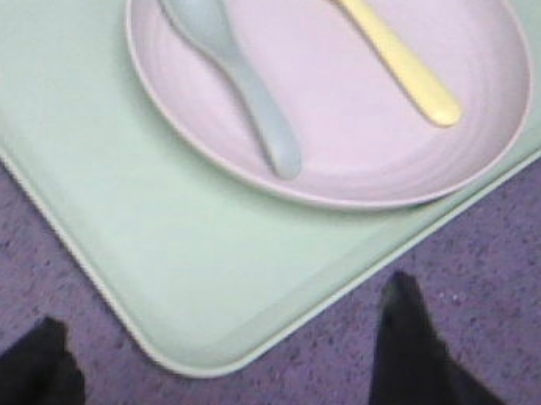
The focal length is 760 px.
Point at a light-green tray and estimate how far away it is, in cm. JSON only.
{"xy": [213, 268], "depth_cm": 36.9}
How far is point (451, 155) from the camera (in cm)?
41.5
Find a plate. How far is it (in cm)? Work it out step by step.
Location: (376, 155)
Edge pixels: (127, 1), (529, 101)
Size in pixels = √((529 - 127)² + (101 - 1)²) = 414 px
Actual size ≈ 22.2 cm
Distance from the camera = focal length · actual size / size in pixels = 760 · 22.2 / 414 = 40.8 cm
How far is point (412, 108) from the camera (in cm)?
43.4
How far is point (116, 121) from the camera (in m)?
0.403
